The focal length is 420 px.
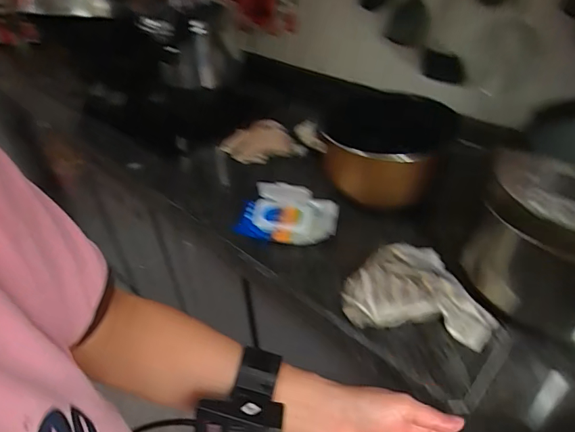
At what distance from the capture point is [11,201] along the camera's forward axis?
0.212m

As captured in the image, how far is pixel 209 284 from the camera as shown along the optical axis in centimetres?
92.4

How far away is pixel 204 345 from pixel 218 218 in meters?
0.448

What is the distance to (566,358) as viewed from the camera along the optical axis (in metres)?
0.535

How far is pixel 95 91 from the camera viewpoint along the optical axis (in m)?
1.325

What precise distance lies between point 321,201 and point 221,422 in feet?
1.648

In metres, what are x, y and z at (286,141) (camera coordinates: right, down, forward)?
(-0.002, -0.172, 0.963)

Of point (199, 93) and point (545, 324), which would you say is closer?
point (545, 324)

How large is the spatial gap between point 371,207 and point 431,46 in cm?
56.2

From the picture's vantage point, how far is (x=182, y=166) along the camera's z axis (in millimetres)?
1159

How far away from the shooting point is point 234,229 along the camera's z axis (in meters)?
0.757

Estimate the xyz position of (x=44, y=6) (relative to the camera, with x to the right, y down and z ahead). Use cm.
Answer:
(-67.1, -57.9, 115.6)

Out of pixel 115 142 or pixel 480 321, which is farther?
pixel 115 142

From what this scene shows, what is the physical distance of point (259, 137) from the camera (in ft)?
3.258

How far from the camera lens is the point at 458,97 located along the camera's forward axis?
3.080 feet

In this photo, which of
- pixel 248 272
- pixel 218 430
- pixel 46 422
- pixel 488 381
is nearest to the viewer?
pixel 46 422

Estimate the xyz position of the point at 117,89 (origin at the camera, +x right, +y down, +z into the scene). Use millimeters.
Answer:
(-506, -375, 1244)

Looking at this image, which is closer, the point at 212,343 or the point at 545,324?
the point at 212,343

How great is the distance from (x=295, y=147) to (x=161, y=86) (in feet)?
1.530

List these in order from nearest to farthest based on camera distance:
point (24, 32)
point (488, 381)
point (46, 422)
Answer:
point (46, 422)
point (488, 381)
point (24, 32)

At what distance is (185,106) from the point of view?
1160 millimetres

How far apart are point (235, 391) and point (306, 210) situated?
44.8cm

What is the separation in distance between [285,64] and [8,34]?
112.6cm
